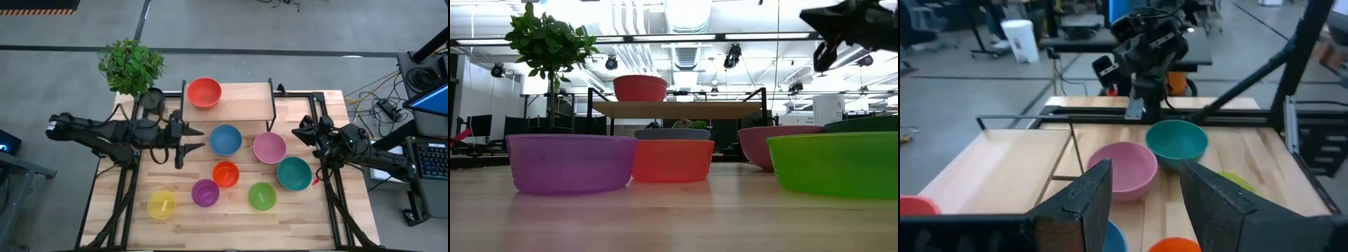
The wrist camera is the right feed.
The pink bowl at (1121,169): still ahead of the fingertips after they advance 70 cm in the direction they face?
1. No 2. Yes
1

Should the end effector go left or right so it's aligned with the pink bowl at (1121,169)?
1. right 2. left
2

